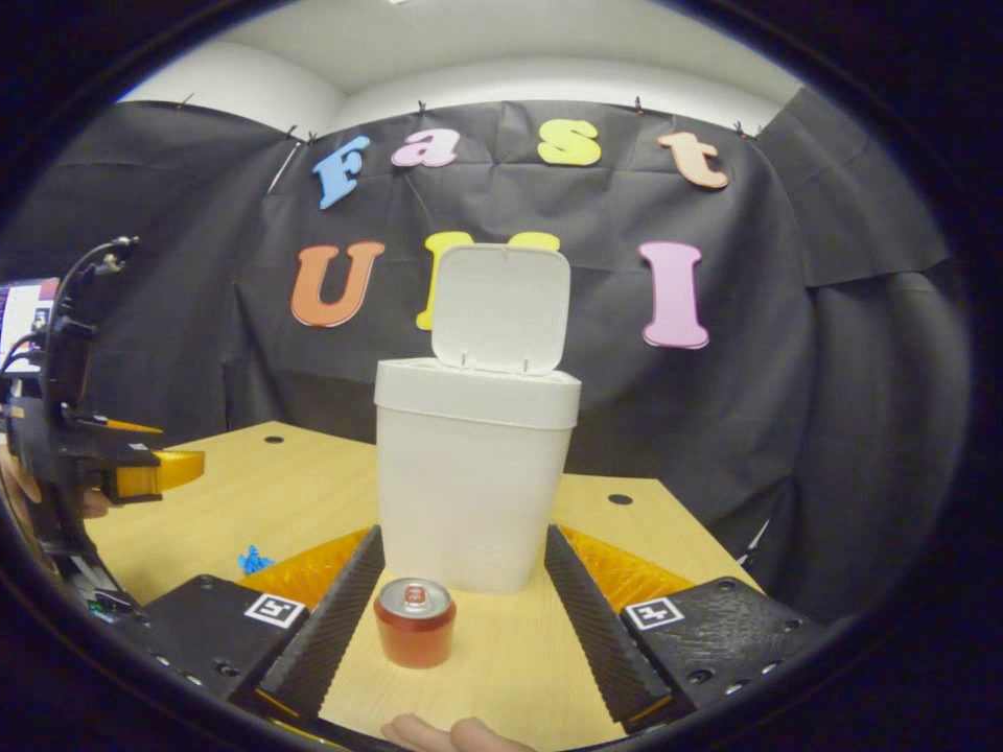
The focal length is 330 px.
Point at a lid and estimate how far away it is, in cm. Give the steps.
Position in the image: (503, 283)
Endpoints: (435, 302), (567, 314)
Size in pixels = sqrt((567 - 435)^2 + (314 - 302)^2) = 133 px
True size: about 19.5 cm
Distance = focal length * true size / size in pixels = 330 * 19.5 / 133 = 48.4 cm
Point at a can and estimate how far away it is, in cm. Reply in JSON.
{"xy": [414, 604], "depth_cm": 20.5}
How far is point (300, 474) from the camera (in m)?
0.612
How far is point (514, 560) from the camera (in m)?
0.323
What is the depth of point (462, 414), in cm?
29.7
